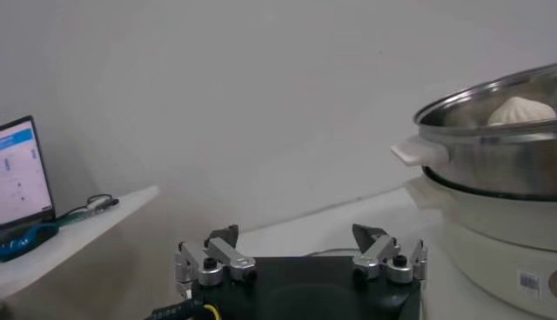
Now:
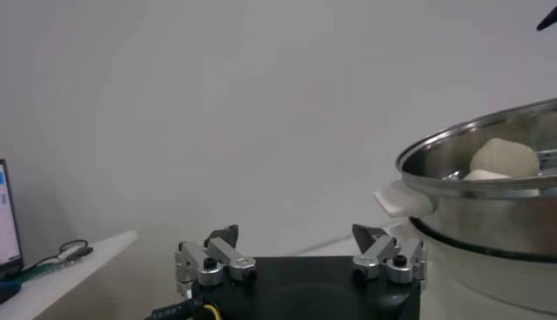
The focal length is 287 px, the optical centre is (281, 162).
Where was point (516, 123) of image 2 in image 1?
[538, 83]
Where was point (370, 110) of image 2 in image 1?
[388, 72]
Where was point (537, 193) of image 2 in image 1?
[551, 136]
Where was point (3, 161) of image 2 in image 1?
[31, 118]
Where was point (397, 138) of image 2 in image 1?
[413, 101]
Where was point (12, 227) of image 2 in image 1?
[43, 179]
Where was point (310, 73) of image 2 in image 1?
[328, 33]
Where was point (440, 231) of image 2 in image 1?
[454, 180]
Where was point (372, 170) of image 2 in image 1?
[387, 133]
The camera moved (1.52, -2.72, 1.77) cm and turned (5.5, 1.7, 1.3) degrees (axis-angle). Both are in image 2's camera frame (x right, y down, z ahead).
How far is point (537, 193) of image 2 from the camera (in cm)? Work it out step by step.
Match in image 1: (551, 136)
Lens distortion: small
Without the rotation = (551, 136) rotated by (-5.5, -1.7, -1.3) degrees = (534, 158)
Disparity in y = 158 - 193 = -35 px
Pixels from centre = 158 - 162 = -4 px
Depth = (focal length * move down - pixels from centre * move ahead) / disparity = (287 * (-2.72) - (-4) * 1.77) / (-35) = (-780.64 - (-7.08)) / (-35) = -773.56 / (-35) = 22.1 cm
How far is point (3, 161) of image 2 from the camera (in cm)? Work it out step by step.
Match in image 1: (31, 118)
Lens distortion: small
Without the rotation = (31, 118) rotated by (-5.5, -1.7, -1.3) degrees = (17, 151)
Disparity in x = 17 - 3 = 14 px
Pixels from centre = 17 - 281 = -264 px
Depth = (focal length * move right - pixels from centre * move ahead) / disparity = (287 * 1.52 - (-264) * 1.77) / 14 = (436.24 - (-467.28)) / 14 = 903.52 / 14 = 64.5 cm
